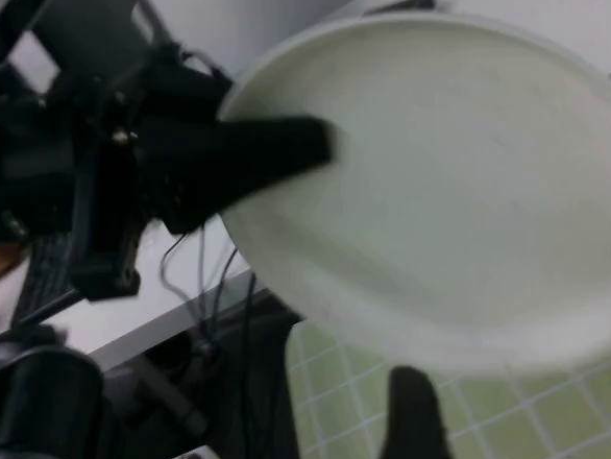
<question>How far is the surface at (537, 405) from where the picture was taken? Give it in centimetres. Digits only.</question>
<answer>45.0</answer>
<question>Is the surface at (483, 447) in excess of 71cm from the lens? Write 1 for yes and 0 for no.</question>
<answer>0</answer>
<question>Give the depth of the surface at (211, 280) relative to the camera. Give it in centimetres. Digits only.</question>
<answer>60.8</answer>
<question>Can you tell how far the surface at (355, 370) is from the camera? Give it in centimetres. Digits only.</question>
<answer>54.6</answer>
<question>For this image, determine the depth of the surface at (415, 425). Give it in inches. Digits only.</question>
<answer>3.7</answer>
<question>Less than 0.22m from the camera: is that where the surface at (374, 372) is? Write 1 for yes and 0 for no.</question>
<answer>0</answer>
